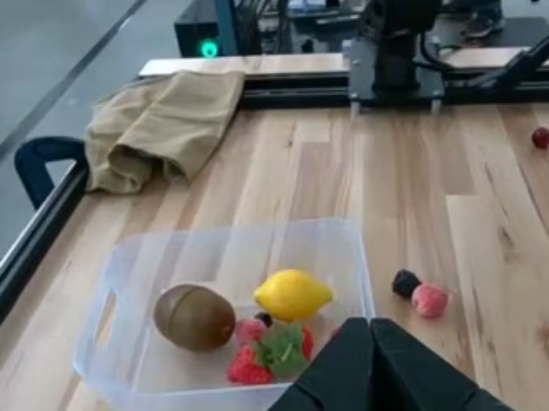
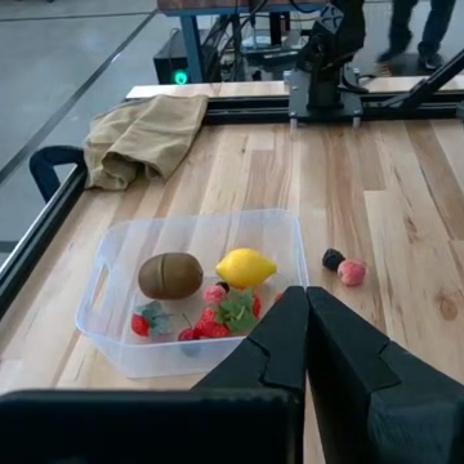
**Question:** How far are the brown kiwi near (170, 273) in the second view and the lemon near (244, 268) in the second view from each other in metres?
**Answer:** 0.075

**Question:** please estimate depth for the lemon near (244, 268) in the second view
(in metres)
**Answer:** 0.428

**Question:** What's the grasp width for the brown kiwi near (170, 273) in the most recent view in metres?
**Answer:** 0.066

